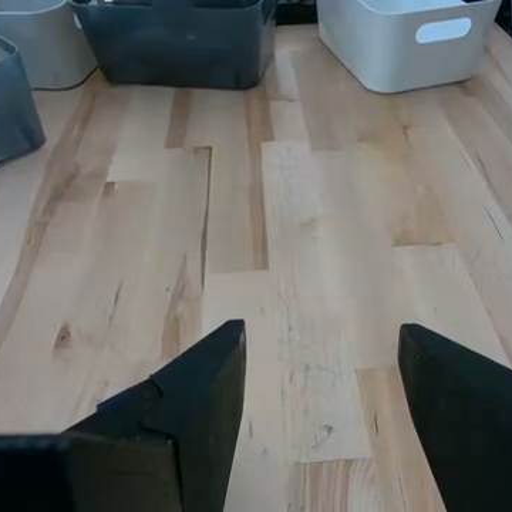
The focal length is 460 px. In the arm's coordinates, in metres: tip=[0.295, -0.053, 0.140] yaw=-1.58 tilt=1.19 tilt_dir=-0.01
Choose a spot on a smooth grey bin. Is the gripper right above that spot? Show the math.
Smooth grey bin: pixel (181, 43)
Where the gripper would land: below the picture
Gap right in the picture ~ -0.109 m
Gap up in the picture ~ 0.417 m
Picture right, in the arm's axes = (cos(yaw), sin(yaw)) = (cos(-1.58), sin(-1.58)) = (-0.009, -1.000)
Picture up, in the arm's axes = (-sin(yaw), cos(yaw)) = (1.000, -0.009)
Move = gap right * picture right + gap up * picture up = -0.109 * (-0.009, -1.000) + 0.417 * (1.000, -0.009) = (0.418, 0.105) m
Goal = tip + move = (0.295, -0.053) + (0.418, 0.105) = (0.713, 0.052) m
Length of the move = sqrt(0.418**2 + 0.105**2) = 0.431 m
Lined up (within 0.02 m)? 0.431 >= 0.02, so no
